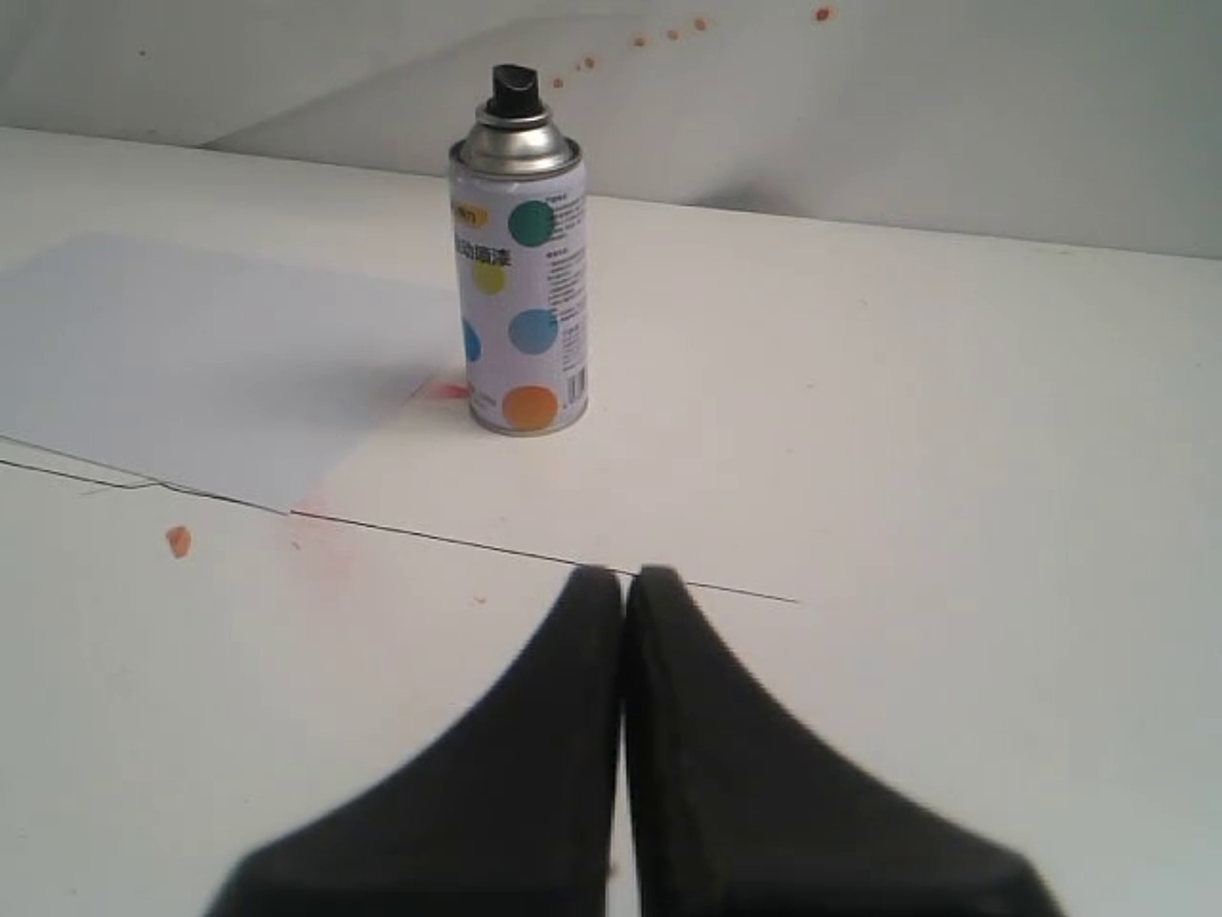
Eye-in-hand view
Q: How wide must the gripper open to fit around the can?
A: About 5.8 cm across.
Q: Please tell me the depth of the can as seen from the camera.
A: 41.7 cm or so.
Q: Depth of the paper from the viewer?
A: Its depth is about 51.4 cm.
